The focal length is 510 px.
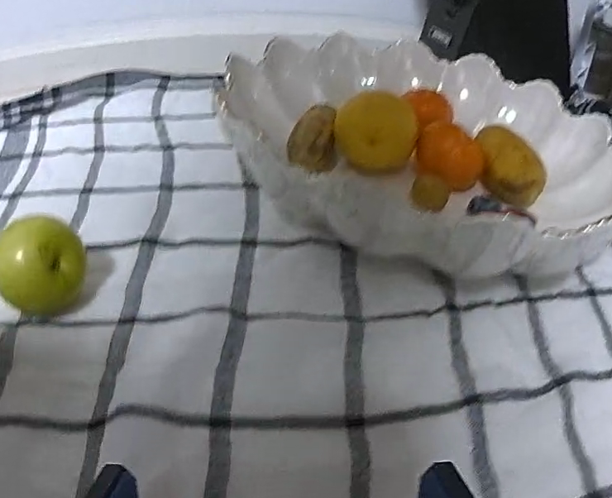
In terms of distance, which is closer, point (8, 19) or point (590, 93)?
point (8, 19)

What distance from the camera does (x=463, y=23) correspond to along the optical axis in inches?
17.20

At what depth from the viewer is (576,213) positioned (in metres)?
0.310

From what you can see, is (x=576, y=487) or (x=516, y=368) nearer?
(x=576, y=487)

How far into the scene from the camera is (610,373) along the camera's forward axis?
0.750ft

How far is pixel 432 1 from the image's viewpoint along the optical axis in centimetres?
48.4

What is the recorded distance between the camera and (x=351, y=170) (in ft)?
1.112

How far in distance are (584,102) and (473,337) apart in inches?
14.70

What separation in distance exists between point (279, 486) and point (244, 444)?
22 mm

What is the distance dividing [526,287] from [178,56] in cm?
41.6

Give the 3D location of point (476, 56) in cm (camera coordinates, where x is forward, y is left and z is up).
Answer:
(41.2, -14.9, 17.3)

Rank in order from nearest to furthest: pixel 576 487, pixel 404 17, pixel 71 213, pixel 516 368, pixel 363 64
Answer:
pixel 576 487 → pixel 516 368 → pixel 71 213 → pixel 363 64 → pixel 404 17

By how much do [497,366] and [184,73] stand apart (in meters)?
0.439

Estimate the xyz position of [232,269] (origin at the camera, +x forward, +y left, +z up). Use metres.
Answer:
(0.263, 0.038, -0.010)

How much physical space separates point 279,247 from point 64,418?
146 mm

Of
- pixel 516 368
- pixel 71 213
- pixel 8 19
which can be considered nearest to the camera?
pixel 516 368

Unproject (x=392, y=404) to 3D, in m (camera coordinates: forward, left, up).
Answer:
(0.203, -0.037, -0.064)

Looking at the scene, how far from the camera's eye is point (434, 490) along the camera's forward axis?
0.091 metres

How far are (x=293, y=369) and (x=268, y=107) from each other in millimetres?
208

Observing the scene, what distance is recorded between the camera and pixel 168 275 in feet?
0.840

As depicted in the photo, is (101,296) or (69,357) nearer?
(69,357)

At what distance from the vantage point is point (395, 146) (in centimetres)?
31.6

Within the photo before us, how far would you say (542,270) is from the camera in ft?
0.820
